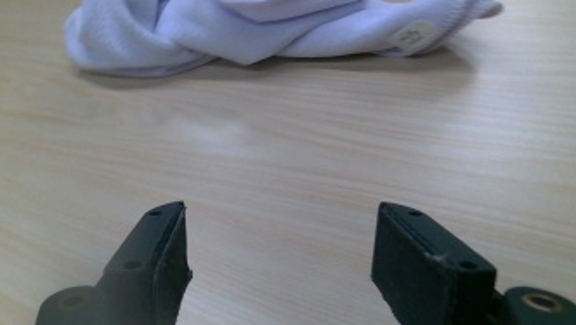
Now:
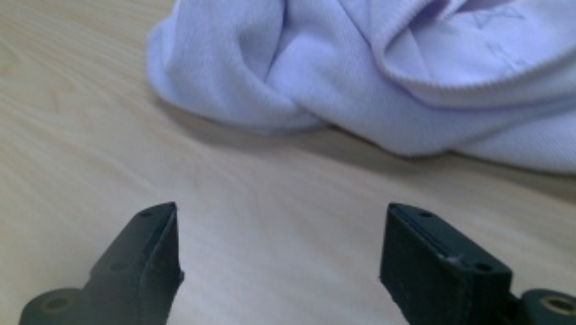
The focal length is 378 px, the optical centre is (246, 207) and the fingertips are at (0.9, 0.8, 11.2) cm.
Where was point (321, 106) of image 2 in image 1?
[190, 39]
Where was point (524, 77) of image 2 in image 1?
out of view
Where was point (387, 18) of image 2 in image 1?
out of view
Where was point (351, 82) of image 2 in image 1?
[204, 16]
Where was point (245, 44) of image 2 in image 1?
[132, 7]
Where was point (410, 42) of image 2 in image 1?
out of view
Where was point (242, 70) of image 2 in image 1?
[130, 23]
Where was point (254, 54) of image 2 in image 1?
[140, 15]
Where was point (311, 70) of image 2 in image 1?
[179, 17]
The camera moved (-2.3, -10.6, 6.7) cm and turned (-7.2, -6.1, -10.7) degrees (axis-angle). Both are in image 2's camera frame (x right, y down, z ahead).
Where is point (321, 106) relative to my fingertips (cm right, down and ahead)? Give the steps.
Match in image 1: (190, 39)
Lens distortion: small
Without the rotation = (190, 39) rotated by (7.2, 6.1, 10.7) degrees = (267, -24)
Disparity in y = -24 − 106 = -130 px
Pixels from centre = -24 − 207 = -231 px
Depth = (focal length × move down − pixels from centre × move ahead) ÷ disparity = (378 × (-10.6) − (-231) × 6.7) ÷ (-130) = (-4006.8 − (-1547.7)) ÷ (-130) = -2459.1 ÷ (-130) = 18.9 cm
Right of the camera = (x − centre x) × depth ÷ focal length = (321 − 246) × 18.9 ÷ 378 = 3.8 cm
Down from the camera = (y − centre y) × depth ÷ focal length = (106 − 207) × 18.9 ÷ 378 = -5.0 cm
From the fingertips = (right, down, depth) − fingertips = (3.8, -5.0, 18.9) − (0.9, 0.8, 11.2) = (2.9, -5.8, 7.7) cm
If I closed now, would that point be between the fingertips? no
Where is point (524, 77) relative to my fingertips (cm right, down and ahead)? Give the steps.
Match in image 1: out of view, so can't triangulate
Depth by eye ≈ 15.5 cm
Right of the camera ≈ 11.6 cm
Down from the camera ≈ -5.4 cm
From the fingertips = (right, down, depth) − fingertips = (11.6, -5.4, 15.5) − (0.9, 0.8, 11.2) = (10.7, -6.2, 4.3) cm
If I closed now, would that point be between the fingertips? no
